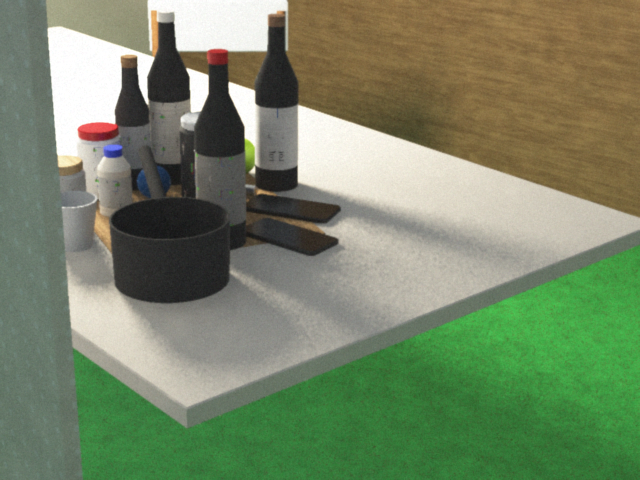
quick q: the surface at column 210, row 163 farther from cam than the surface at column 127, row 21? Yes or no?
no
Can you tell if the bottle at column 114, row 180 is more than 10 ft away from the camera? Yes or no?
no
Estimate depth: the phone at column 292, row 208. Roughly is fine.
about 6 ft
10 ft — is the surface at column 104, row 111 closer than that to the camera? Yes or no?
yes
The surface at column 166, row 187 — depth? Roughly is fine.
about 6 ft
How far away from the viewer does the surface at column 115, row 221 sit? Roughly is fine.
about 5 ft
